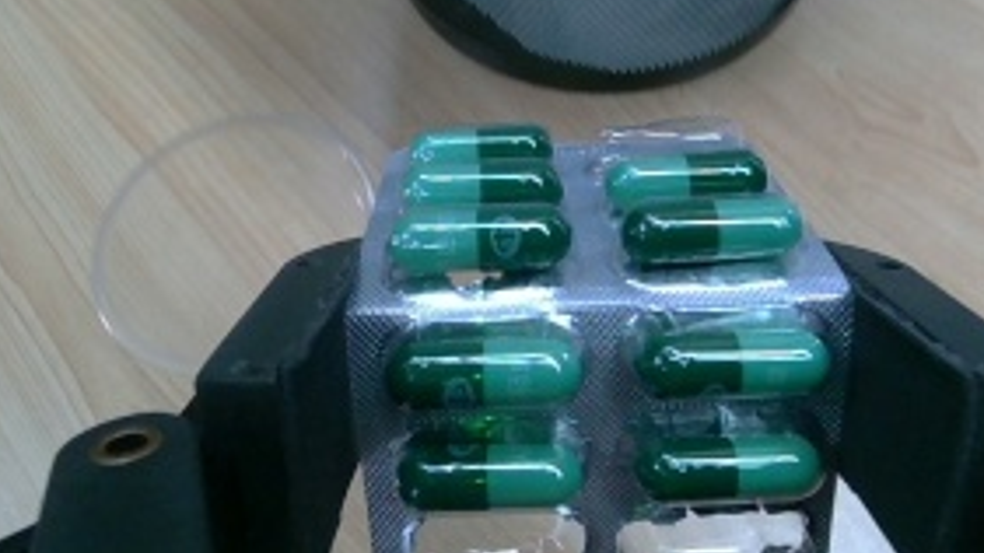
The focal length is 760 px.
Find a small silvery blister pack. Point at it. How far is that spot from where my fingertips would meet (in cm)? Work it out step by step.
Where the fingertips would meet: pixel (580, 295), depth ≈ 11.2 cm
Small silvery blister pack: pixel (600, 309), depth ≈ 8.3 cm
Ahead = object depth - fingertip depth = 8.3 - 11.2 = -2.9 cm
Right of the fingertips ≈ 0.0 cm
Down from the fingertips ≈ 0.0 cm
Distance = √(ahead² + right² + down²) = √((-2.9)² + 0.0² + 0.0²) = 2.9 cm
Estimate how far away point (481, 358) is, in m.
0.080
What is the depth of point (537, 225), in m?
0.086
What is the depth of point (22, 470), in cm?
25.9
